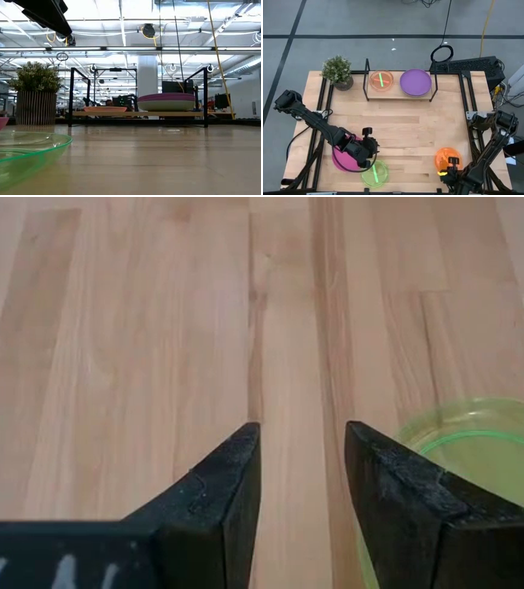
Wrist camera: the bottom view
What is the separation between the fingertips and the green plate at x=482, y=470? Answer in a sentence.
The green plate at x=482, y=470 lies roughly 166 mm from the fingertips.
